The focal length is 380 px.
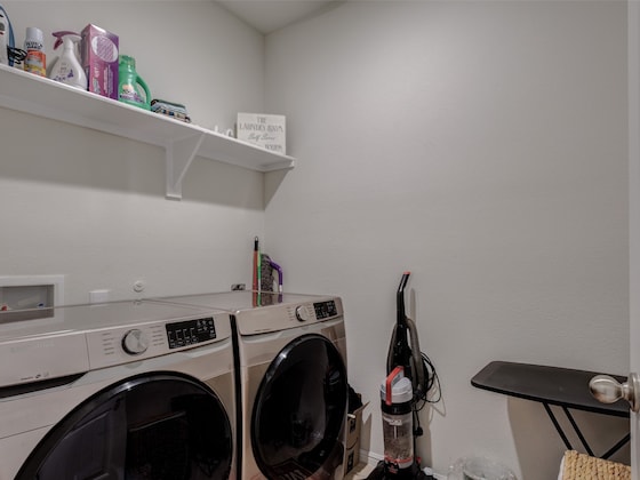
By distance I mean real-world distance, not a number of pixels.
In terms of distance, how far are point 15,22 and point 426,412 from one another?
2340 mm

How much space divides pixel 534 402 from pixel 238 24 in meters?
2.52

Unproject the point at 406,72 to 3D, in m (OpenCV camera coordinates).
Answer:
(0.43, -0.84, 1.94)

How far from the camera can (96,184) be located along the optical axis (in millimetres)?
1605

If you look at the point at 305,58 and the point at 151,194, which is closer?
the point at 151,194

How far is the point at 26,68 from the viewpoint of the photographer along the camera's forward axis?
4.10ft

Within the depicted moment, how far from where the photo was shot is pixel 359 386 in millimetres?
2044

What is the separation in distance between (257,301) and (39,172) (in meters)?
1.00

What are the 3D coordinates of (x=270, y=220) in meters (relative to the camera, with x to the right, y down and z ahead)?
(-0.32, -0.13, 2.42)

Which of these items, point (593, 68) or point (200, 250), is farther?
point (200, 250)

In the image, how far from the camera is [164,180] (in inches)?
73.8

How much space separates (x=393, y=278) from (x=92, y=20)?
1810mm

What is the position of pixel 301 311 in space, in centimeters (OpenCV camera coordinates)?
(-8, 30, 161)

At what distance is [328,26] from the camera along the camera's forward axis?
2224 millimetres

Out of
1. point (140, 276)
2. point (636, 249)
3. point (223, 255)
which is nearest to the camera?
point (636, 249)

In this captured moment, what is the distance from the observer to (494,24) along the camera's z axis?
5.62 ft

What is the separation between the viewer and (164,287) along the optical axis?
6.05ft

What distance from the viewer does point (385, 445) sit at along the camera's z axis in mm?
1756

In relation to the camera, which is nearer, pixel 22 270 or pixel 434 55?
pixel 22 270

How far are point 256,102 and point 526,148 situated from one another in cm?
160

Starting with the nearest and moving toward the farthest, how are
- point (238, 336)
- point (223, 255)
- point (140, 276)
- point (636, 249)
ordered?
point (636, 249), point (238, 336), point (140, 276), point (223, 255)

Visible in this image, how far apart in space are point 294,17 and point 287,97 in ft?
1.56

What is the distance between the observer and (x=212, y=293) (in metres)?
2.04
